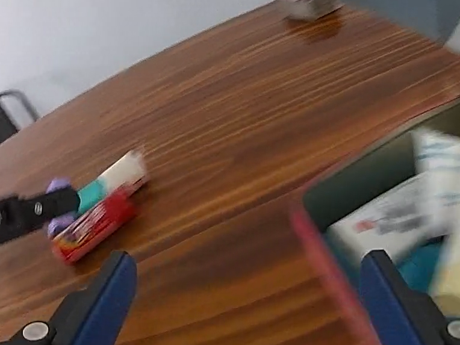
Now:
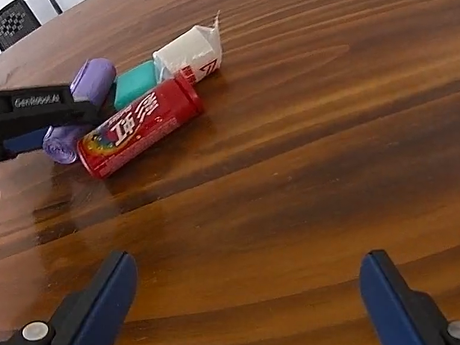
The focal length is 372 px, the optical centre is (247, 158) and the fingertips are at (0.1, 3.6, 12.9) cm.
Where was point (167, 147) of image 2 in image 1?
[113, 241]
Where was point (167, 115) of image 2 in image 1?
[111, 219]
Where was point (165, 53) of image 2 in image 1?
[107, 174]
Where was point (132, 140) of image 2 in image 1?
[89, 238]
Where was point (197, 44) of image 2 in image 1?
[128, 168]
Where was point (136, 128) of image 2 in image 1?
[91, 229]
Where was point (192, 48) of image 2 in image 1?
[125, 171]
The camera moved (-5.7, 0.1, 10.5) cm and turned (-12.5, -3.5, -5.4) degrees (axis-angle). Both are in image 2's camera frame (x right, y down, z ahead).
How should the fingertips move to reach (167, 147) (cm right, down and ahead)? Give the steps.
Same point in image 1: (113, 241)
Lens distortion: too large to triangulate
Depth ≈ 24.7 cm
Right of the camera = (x - centre x) × depth / focal length = (167 - 247) × 24.7 / 372 = -5.3 cm
Down from the camera = (y - centre y) × depth / focal length = (147 - 158) × 24.7 / 372 = -0.7 cm
Offset = (right, down, depth) - fingertips = (-5.3, -0.7, 24.7) - (0.1, 3.6, 12.9) = (-5.4, -4.3, 11.8) cm
Between the fingers? no
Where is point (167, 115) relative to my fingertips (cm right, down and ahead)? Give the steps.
Same point in image 1: (111, 219)
Lens distortion: too large to triangulate
Depth ≈ 23.9 cm
Right of the camera = (x - centre x) × depth / focal length = (167 - 247) × 23.9 / 372 = -5.1 cm
Down from the camera = (y - centre y) × depth / focal length = (115 - 158) × 23.9 / 372 = -2.8 cm
Offset = (right, down, depth) - fingertips = (-5.1, -2.8, 23.9) - (0.1, 3.6, 12.9) = (-5.2, -6.4, 11.0) cm
Between the fingers? no
